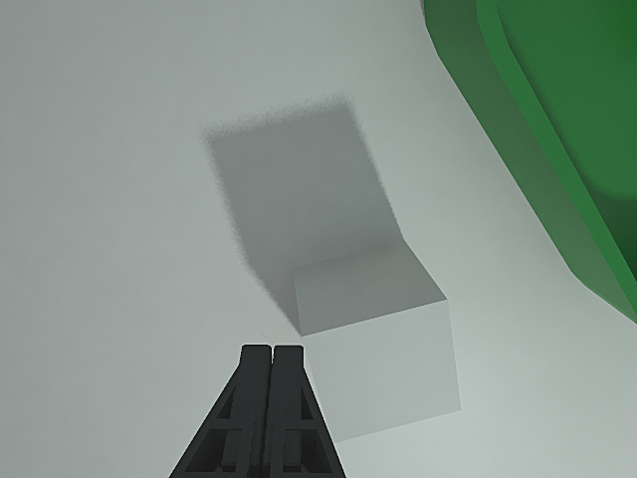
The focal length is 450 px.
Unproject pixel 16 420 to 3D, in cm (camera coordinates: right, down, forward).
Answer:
(-16.3, 9.8, 24.4)

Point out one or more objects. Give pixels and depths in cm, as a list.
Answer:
- block [376, 341]: 17.9 cm

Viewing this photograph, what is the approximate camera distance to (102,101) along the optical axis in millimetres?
187

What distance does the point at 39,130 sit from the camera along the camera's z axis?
0.189 metres

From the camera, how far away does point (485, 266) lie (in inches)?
9.43

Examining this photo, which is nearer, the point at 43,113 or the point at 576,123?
the point at 43,113

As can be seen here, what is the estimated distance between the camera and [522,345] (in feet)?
0.864

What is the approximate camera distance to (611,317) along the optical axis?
0.263 metres

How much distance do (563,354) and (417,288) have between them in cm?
14.3

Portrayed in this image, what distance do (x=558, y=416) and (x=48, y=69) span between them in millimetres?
337

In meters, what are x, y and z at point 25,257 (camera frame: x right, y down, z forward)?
(-0.136, 0.009, 0.210)

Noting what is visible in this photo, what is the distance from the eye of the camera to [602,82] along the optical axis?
0.672ft

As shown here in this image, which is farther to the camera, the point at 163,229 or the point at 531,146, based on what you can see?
the point at 163,229

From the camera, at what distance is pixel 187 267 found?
221 millimetres

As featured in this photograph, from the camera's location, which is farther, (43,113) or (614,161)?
(614,161)

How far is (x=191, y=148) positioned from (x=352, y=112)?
73 mm

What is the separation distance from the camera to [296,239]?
0.221 metres
